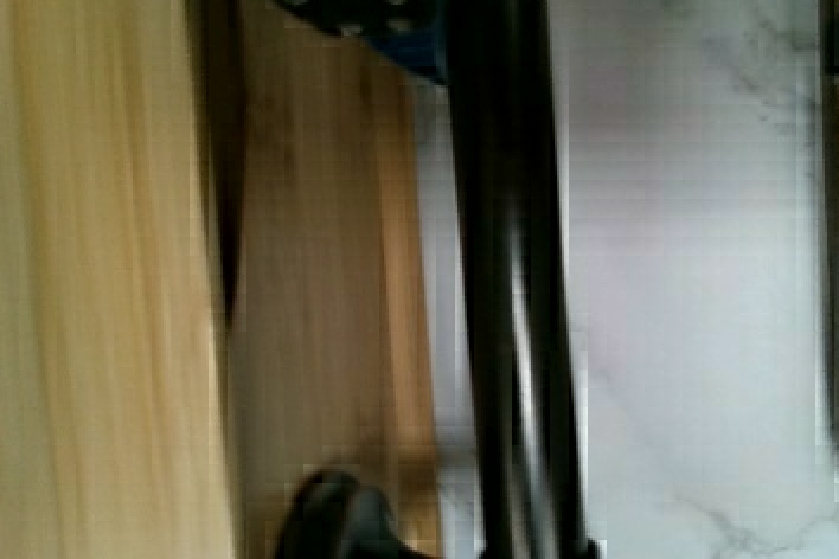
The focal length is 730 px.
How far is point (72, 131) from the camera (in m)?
0.112
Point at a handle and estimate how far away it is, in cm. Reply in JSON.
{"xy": [510, 285], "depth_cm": 14.3}
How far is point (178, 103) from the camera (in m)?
0.109
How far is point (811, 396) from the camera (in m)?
0.219
